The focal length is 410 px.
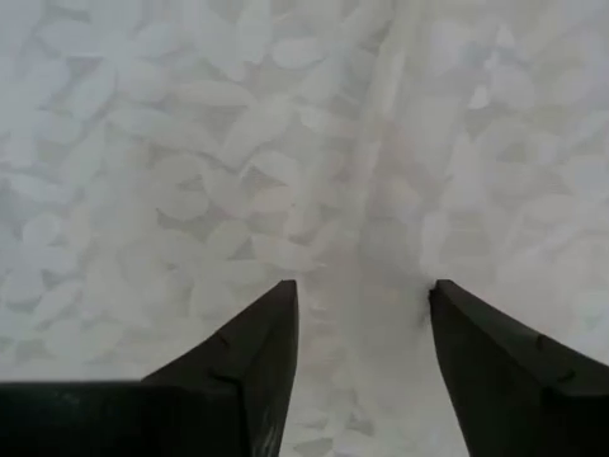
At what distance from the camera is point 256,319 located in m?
0.082

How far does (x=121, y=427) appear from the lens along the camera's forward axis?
3.8 centimetres

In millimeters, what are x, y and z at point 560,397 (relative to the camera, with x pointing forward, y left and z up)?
(54, -35, -23)

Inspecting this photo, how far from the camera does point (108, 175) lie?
5.09 inches

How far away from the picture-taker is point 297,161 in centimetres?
12.9

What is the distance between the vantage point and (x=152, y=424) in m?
0.038

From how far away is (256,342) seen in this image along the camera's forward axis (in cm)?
7.1

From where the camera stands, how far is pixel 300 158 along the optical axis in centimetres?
12.8

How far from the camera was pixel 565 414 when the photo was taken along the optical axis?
2.06 inches

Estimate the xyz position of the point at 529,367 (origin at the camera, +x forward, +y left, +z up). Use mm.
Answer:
(61, -35, -21)

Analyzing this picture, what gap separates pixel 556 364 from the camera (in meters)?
0.061

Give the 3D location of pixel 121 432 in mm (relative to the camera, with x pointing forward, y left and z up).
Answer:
(38, 17, -19)
